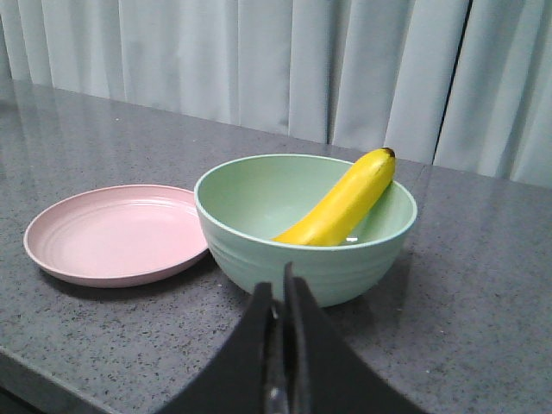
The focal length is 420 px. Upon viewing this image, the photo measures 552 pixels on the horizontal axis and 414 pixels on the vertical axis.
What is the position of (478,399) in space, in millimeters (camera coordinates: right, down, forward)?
(148, 146, 309)

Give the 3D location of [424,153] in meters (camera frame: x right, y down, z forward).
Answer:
(0.272, -0.078, 0.767)

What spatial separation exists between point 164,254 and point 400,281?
24.5cm

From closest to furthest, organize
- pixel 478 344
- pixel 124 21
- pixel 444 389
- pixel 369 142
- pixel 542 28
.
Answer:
1. pixel 444 389
2. pixel 478 344
3. pixel 542 28
4. pixel 369 142
5. pixel 124 21

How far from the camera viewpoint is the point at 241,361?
0.248 ft

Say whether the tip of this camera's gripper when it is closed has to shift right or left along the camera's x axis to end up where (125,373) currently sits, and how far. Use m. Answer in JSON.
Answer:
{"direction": "left", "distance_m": 0.111}

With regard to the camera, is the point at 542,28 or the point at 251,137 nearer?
the point at 542,28

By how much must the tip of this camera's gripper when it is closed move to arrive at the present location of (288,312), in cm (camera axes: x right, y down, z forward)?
(0.0, -0.6, -2.2)

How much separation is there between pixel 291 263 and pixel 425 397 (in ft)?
0.459

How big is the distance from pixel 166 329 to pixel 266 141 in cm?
52.7

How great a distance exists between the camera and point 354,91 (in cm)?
78.1

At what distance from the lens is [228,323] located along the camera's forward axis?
36.5 centimetres

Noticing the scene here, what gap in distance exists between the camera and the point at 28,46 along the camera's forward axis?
1114 mm

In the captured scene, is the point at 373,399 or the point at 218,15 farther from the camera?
the point at 218,15

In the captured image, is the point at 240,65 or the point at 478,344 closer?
the point at 478,344

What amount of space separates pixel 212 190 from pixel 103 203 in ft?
0.583

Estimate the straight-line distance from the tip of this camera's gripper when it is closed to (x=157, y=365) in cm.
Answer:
24.2

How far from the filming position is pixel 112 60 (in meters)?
1.002

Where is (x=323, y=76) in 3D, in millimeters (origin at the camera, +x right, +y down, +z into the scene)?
(94, -225, 793)

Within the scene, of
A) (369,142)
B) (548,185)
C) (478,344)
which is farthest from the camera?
(369,142)

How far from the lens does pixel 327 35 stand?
763 millimetres

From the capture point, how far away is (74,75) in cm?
108.2

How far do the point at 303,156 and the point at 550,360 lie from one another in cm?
29.1

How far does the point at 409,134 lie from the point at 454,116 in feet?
0.260

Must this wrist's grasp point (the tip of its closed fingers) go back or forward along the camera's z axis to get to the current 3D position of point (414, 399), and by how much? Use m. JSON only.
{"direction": "forward", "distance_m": 0.189}

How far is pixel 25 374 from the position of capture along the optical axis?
0.316m

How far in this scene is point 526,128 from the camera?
0.690 m
